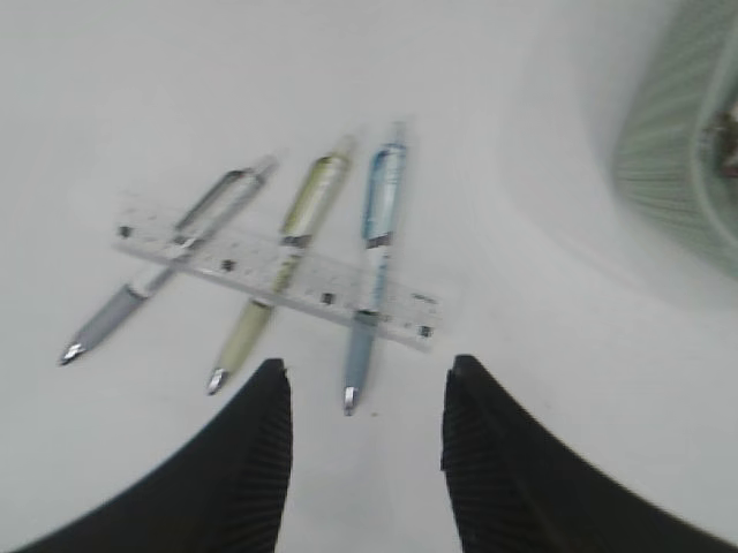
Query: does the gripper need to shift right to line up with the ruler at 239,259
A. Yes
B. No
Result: B
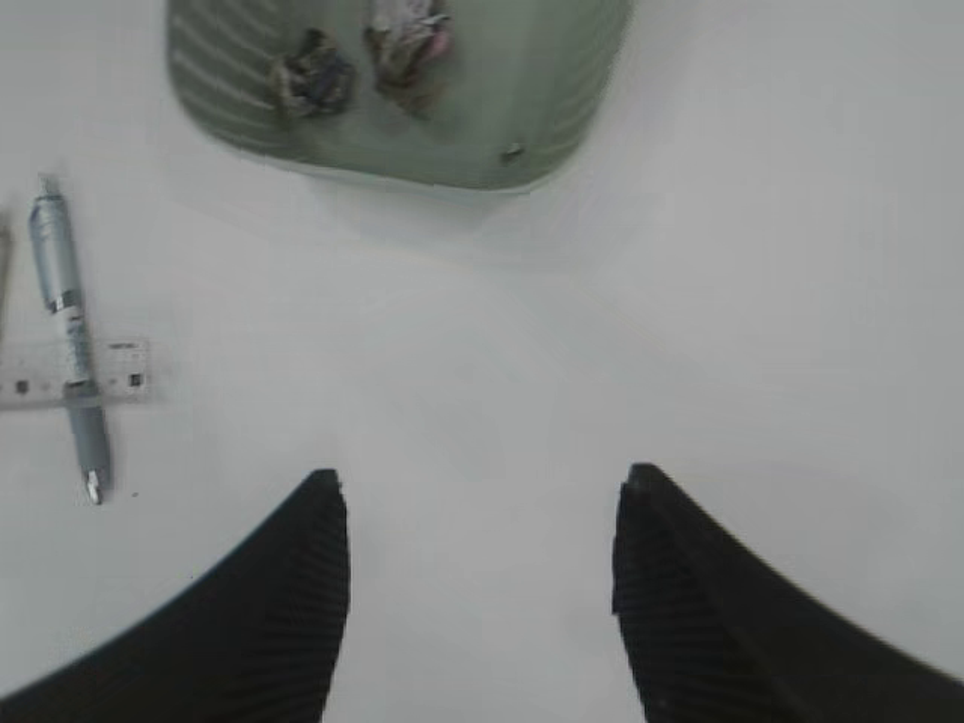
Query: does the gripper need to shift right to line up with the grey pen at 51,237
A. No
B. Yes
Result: A
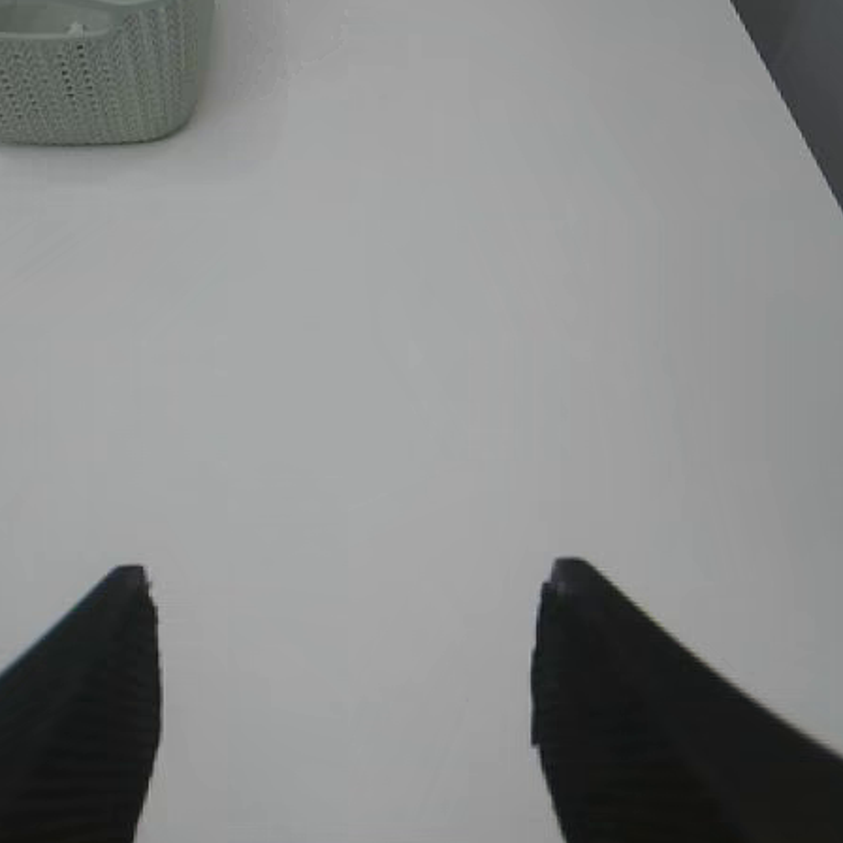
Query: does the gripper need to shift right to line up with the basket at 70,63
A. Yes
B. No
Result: B
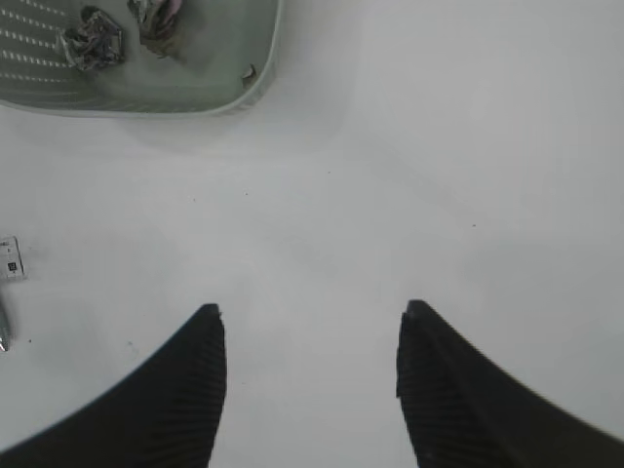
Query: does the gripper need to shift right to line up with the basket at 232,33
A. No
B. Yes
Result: A
